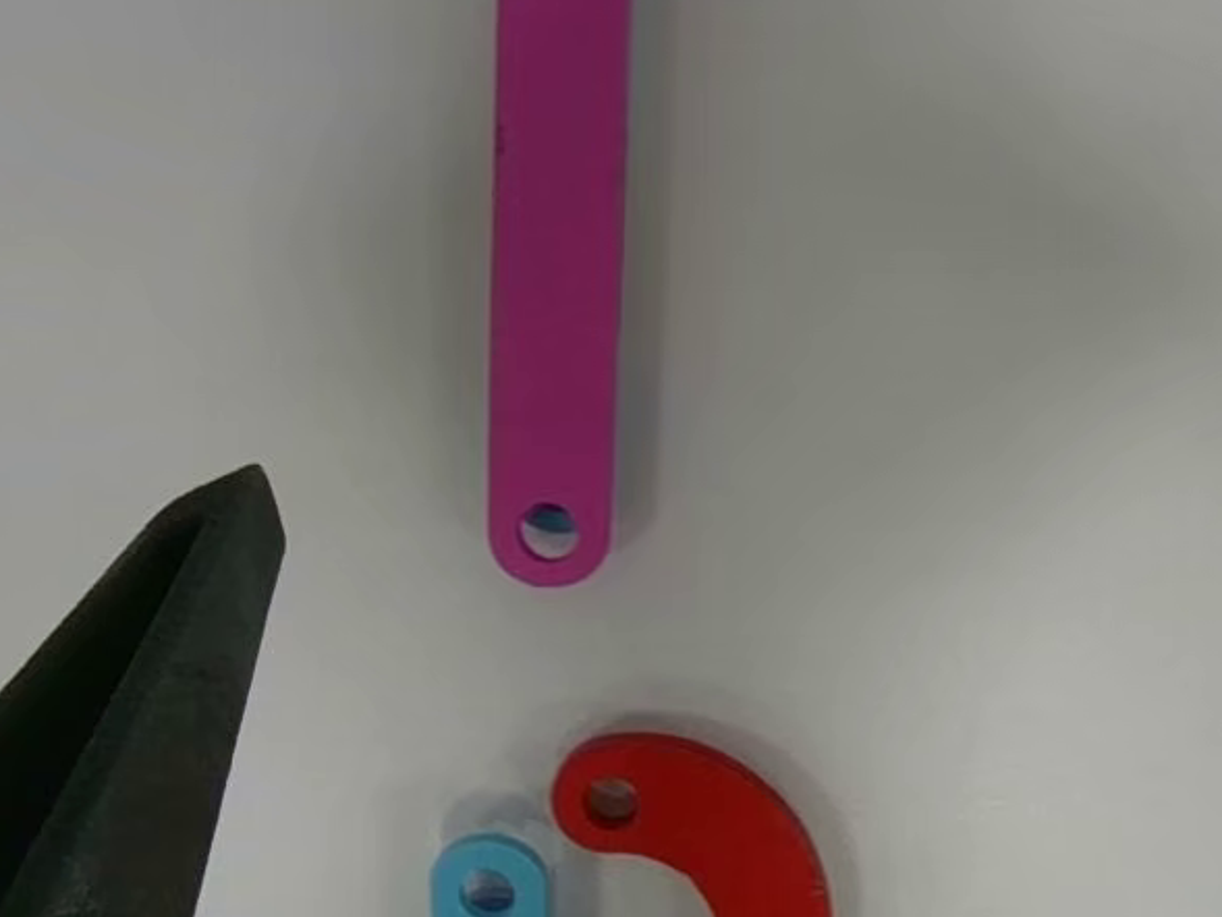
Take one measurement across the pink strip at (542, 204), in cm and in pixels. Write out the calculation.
Actual size ≈ 2.0 cm
Edge pixels: (493, 203), (626, 206)
Size in pixels = √((626 − 493)² + (206 − 203)²) = 133 px
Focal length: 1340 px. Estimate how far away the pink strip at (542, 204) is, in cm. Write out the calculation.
Distance from the camera = focal length × actual size ÷ size in pixels = 1340 × 2.0 ÷ 133 = 20.2 cm
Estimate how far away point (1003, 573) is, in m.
0.22
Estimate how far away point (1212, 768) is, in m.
0.23
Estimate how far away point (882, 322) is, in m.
0.22
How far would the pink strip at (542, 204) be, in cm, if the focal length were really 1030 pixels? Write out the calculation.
Distance from the camera = focal length × actual size ÷ size in pixels = 1030 × 2.0 ÷ 133 = 15.5 cm
